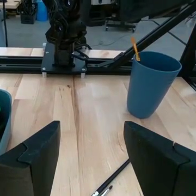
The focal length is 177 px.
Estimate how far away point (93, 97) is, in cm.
42.8
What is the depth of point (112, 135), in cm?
33.5
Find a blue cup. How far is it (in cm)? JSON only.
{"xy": [152, 81], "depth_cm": 31.1}
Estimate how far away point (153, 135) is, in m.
0.081
